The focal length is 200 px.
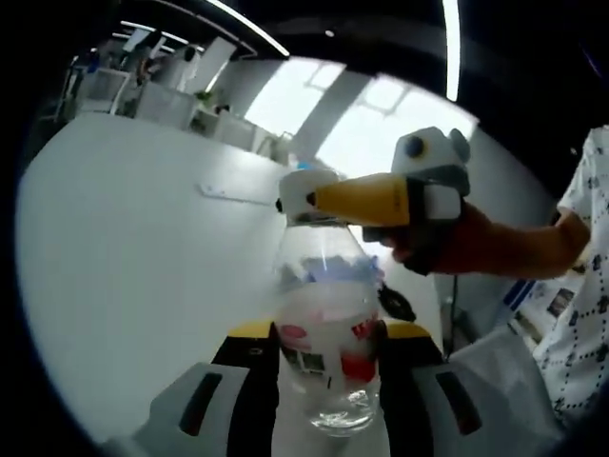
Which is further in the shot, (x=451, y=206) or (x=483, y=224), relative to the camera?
(x=483, y=224)

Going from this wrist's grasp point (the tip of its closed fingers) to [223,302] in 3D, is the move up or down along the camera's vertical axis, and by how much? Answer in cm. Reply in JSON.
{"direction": "down", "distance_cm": 2.4}

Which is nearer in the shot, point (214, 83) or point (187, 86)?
point (187, 86)

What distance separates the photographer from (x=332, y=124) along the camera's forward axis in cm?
278.1

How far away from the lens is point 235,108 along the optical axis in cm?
366.1

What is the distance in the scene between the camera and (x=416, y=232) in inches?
4.69

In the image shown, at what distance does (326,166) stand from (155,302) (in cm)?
292.6

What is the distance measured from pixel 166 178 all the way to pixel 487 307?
2977 millimetres

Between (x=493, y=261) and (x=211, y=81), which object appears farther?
(x=211, y=81)

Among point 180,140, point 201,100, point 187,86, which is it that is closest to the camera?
point 180,140

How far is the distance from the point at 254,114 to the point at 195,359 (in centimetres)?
437.3

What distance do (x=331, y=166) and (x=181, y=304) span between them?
2.885 m

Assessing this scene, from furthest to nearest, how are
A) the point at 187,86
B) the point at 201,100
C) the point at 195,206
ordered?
the point at 187,86
the point at 201,100
the point at 195,206

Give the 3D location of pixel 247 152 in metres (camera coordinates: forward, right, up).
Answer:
(0.967, -0.400, 0.435)

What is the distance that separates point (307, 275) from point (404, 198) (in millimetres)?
59

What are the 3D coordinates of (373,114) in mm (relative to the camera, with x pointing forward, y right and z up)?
(2504, 737, 1733)

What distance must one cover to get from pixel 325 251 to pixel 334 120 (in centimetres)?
320.3

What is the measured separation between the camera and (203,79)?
3186 millimetres

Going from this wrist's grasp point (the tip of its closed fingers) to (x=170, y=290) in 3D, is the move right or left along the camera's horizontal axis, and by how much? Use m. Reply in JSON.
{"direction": "left", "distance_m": 0.151}

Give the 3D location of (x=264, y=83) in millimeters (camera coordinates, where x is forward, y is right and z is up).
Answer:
(3328, -1264, 3248)

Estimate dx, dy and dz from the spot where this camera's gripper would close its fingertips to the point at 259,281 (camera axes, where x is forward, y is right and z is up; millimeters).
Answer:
(135, -83, -13)

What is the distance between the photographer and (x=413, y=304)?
0.507m

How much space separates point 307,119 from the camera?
2951 mm

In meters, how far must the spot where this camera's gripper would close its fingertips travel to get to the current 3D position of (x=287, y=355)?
0.038

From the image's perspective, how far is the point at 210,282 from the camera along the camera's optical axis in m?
0.203

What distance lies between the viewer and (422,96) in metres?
2.158

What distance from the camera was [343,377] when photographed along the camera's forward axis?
3.38 inches
